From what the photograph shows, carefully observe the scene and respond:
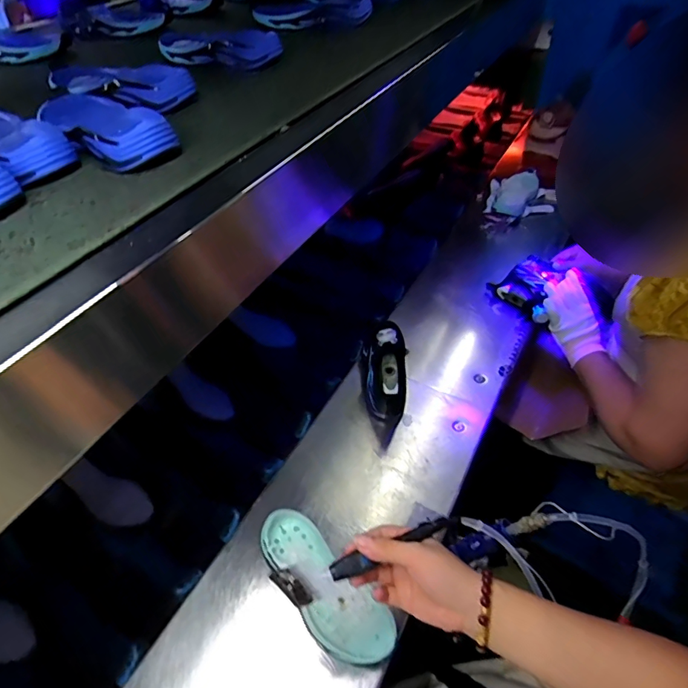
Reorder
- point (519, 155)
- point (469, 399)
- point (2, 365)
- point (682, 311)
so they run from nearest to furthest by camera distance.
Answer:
point (2, 365)
point (682, 311)
point (469, 399)
point (519, 155)

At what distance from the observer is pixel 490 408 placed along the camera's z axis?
2.528 feet

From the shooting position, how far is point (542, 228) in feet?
3.682

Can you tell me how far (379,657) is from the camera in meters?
0.489

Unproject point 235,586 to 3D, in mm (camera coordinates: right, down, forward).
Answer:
(-132, 294, 562)

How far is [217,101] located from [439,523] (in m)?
0.551

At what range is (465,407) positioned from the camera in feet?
2.493

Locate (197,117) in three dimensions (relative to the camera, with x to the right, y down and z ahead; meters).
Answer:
(-0.170, -0.262, 0.537)

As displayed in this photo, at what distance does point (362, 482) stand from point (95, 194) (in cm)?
48.2

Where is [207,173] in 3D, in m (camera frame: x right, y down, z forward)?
(-0.124, -0.155, 0.423)

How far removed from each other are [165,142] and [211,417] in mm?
475

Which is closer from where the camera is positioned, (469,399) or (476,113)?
(469,399)

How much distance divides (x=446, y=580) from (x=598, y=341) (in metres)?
0.612

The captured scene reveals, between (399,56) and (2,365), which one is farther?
(399,56)

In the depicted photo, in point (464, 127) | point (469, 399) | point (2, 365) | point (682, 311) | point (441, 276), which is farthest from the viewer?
point (464, 127)

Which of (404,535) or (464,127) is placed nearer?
(404,535)

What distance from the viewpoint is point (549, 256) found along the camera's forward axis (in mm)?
1014

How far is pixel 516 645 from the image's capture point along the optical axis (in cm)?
37.9

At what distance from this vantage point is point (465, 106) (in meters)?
1.706

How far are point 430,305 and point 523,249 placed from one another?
0.312m

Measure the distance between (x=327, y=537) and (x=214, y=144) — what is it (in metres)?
0.485

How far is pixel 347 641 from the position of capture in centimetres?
50.8

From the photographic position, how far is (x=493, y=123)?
1.567 metres
